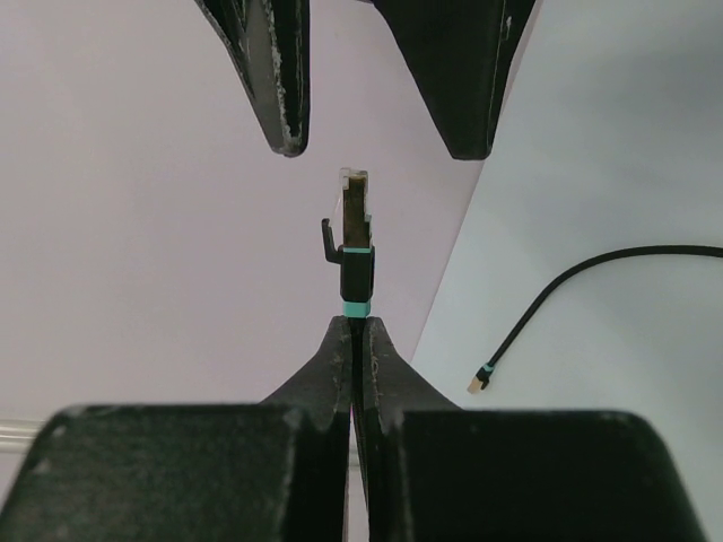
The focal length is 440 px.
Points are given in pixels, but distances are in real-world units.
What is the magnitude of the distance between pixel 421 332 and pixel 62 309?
1.599ft

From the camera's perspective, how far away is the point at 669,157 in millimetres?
311

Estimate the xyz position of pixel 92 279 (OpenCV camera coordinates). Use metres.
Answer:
(-0.339, 0.006, 0.543)

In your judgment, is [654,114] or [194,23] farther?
[194,23]

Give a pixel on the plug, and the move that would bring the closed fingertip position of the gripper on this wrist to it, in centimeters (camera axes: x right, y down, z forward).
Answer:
(356,232), offset (-0.1, -3.0, -1.7)

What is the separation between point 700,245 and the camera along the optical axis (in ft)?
0.914

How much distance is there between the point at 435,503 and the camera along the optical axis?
1.19 inches

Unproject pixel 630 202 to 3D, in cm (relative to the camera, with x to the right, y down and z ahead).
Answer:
(20.5, -5.5, 33.7)

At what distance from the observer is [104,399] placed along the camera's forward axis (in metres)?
0.619

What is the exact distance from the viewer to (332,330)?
129 millimetres

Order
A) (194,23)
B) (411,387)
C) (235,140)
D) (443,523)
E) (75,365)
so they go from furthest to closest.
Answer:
(75,365) → (235,140) → (194,23) → (411,387) → (443,523)

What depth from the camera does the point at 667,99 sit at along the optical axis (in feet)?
1.057

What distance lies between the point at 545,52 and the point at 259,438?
21.94 inches

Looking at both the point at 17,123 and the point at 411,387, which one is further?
the point at 17,123

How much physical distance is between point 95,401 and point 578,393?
0.618 meters

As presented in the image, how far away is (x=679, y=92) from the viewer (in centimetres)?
31.3

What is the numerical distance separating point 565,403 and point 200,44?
0.496 meters

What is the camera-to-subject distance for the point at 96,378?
0.602 meters
